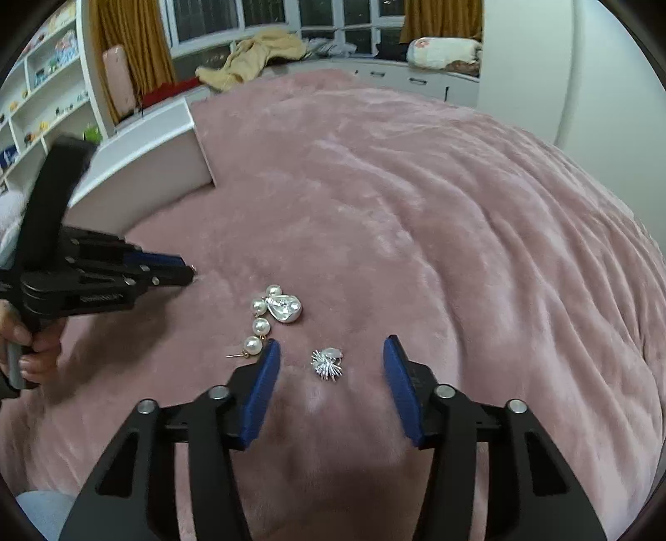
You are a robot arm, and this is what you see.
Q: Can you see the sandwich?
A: No
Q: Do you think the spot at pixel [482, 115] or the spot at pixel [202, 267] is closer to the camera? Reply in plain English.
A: Should be the spot at pixel [202, 267].
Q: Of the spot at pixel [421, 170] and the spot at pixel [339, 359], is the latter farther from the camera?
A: No
